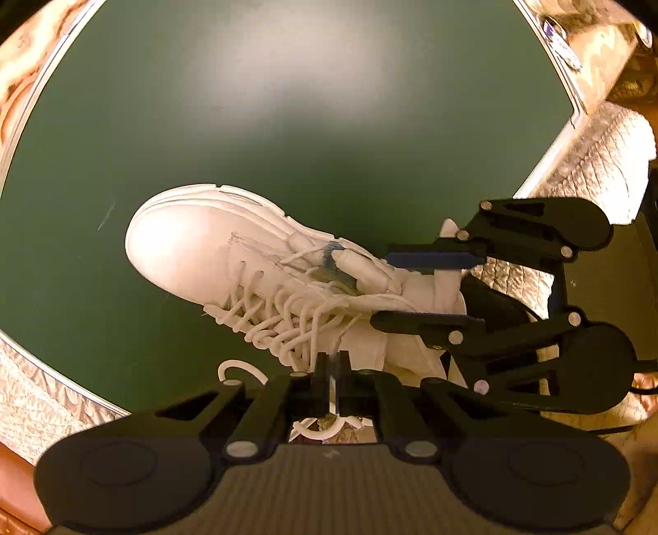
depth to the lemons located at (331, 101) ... Not visible
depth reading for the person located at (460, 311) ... No person in this image
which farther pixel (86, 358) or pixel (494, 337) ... Pixel (86, 358)
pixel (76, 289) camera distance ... 27.5 centimeters
